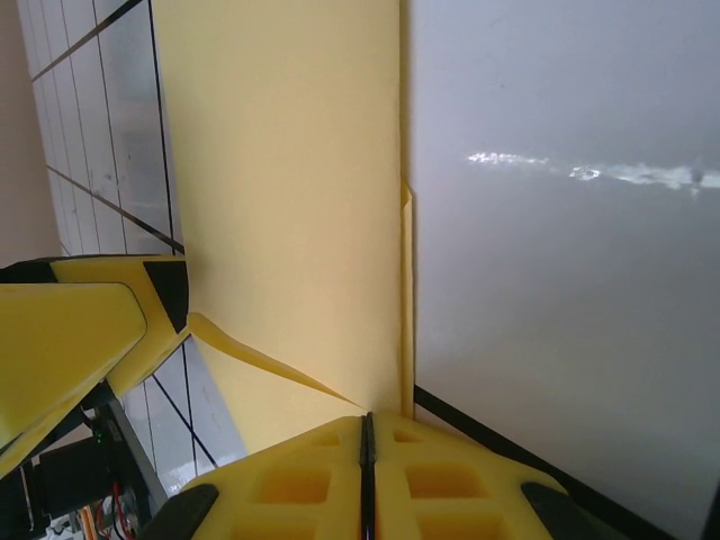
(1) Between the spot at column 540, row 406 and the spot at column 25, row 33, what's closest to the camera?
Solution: spot at column 540, row 406
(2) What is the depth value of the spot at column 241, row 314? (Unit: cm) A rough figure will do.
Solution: 15
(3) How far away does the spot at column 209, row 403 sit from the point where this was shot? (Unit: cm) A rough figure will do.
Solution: 20
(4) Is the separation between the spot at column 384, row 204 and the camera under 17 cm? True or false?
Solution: true
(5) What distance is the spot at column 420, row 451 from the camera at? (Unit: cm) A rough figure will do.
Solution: 7
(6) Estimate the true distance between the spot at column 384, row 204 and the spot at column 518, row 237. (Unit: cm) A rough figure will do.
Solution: 3
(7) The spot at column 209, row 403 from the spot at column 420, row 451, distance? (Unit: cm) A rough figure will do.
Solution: 15
